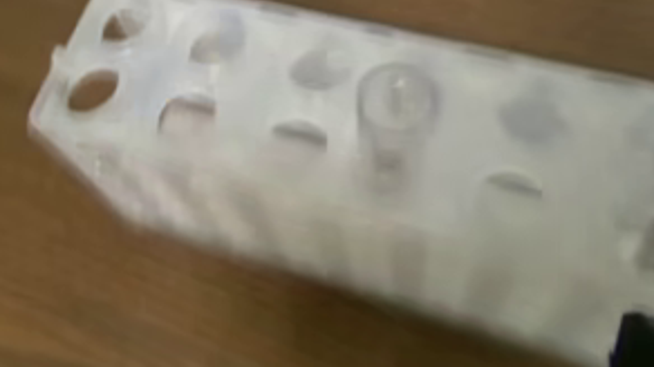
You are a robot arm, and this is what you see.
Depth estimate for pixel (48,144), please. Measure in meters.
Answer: about 0.305 m
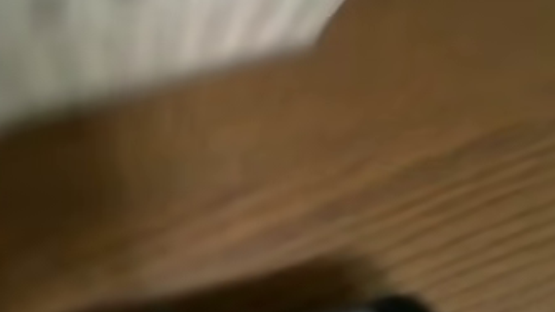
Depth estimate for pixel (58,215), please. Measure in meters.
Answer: about 0.251 m
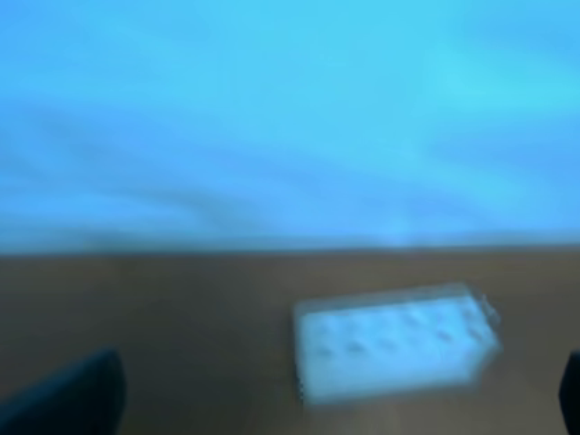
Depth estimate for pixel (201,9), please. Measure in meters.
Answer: about 0.377 m
